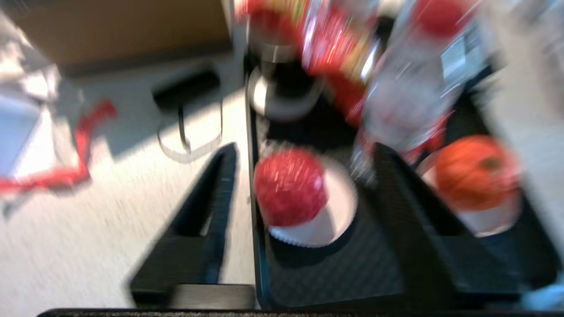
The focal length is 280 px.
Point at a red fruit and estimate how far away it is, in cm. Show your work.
Position in the image: (291, 193)
Opposite edges: (281, 152), (300, 223)
Size in the image = √((300 − 281)² + (223 − 152)²) = 73 px
Physical size ≈ 7.3 cm
Distance from the camera = focal length × physical size / size in the image = 280 × 7.3 / 73 = 28.0 cm
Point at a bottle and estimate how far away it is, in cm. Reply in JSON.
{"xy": [412, 97], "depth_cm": 20.7}
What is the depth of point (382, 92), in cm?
21.9
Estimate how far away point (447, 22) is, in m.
0.161
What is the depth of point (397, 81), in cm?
20.5
